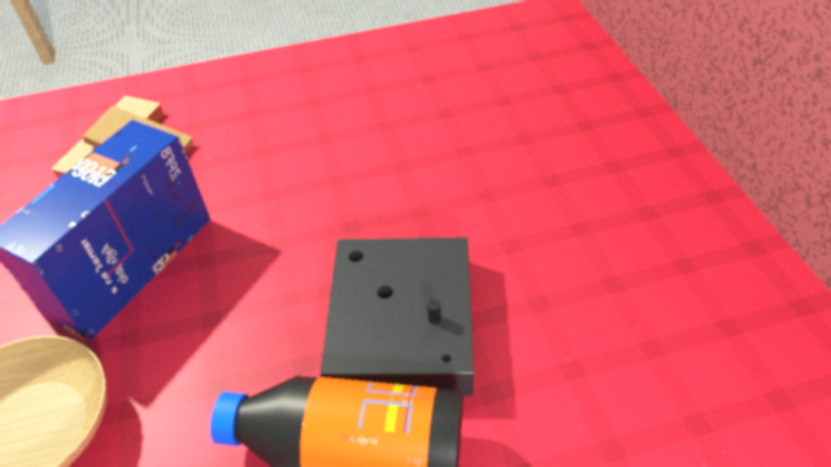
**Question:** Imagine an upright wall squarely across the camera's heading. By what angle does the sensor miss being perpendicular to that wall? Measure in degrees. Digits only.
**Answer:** 42

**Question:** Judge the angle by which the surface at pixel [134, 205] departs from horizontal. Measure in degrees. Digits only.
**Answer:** 90

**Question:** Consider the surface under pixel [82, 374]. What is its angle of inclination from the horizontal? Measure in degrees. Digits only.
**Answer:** 38

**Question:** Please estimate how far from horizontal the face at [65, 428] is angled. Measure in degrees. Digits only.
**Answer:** 0

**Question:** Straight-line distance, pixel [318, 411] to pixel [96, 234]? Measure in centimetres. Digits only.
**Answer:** 20

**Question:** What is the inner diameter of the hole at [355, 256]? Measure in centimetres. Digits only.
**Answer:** 1

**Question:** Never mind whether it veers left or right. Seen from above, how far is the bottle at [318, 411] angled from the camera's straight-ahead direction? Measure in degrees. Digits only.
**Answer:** 80

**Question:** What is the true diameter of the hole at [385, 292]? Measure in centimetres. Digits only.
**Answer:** 1

